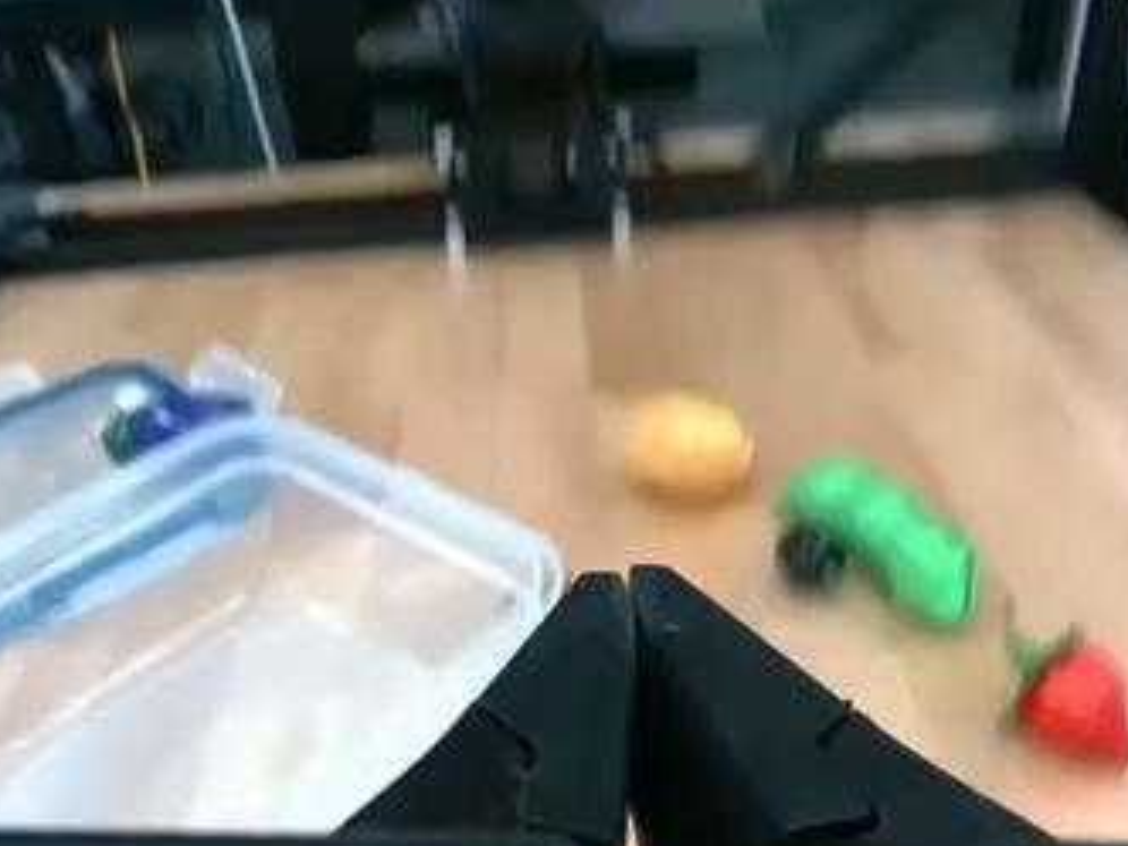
distance from the yellow toy lemon at pixel x=688, y=439 to the red pepper at pixel x=1071, y=711 is roughly 17.4 cm
The range from the camera to the yellow toy lemon at pixel x=688, y=439 is 44.4 cm.
Width-wise, the yellow toy lemon at pixel x=688, y=439 comes in at 5.4 cm.
Relative to the camera, the red pepper at pixel x=1071, y=711 sits at a depth of 32.1 cm.
